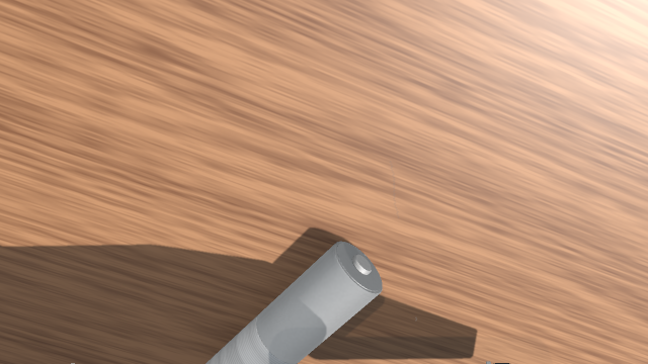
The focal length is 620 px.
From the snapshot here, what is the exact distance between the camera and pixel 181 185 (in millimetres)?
131

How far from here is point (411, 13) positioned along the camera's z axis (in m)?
0.114

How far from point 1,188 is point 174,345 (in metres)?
0.055

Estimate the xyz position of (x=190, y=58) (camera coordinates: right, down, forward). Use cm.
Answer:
(-2.5, -2.3, 11.7)

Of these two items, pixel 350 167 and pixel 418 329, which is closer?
pixel 350 167

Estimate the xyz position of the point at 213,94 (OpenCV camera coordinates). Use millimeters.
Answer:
(-22, -17, 121)

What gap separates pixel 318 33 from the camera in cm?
11.5

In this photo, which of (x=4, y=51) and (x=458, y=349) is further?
(x=458, y=349)

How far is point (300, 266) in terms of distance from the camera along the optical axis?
14.2 centimetres

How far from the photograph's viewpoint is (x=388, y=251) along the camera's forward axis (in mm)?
141

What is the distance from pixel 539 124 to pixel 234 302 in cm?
7.9

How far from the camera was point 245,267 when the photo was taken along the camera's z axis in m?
0.142

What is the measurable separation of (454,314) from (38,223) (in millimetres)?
98

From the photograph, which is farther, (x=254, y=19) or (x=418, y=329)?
(x=418, y=329)

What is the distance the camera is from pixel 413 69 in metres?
0.119

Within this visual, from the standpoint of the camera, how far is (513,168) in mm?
130

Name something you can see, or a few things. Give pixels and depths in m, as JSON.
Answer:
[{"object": "battery", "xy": [307, 310], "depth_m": 0.132}]

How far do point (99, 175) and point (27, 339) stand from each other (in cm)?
5.3
